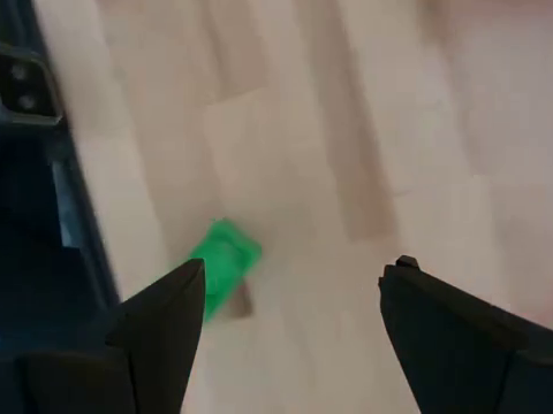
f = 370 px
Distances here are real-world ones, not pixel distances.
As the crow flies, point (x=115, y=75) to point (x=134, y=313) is 20.8 centimetres.
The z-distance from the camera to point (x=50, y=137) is 24.3 centimetres.
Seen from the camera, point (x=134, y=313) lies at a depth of 6.9 centimetres.
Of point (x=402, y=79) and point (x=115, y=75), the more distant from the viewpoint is point (x=115, y=75).
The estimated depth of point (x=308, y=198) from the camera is 21.8 centimetres.
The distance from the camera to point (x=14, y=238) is 26.4 centimetres.
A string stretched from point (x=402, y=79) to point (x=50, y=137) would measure 22.5 centimetres.
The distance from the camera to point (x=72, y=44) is 23.5 centimetres.
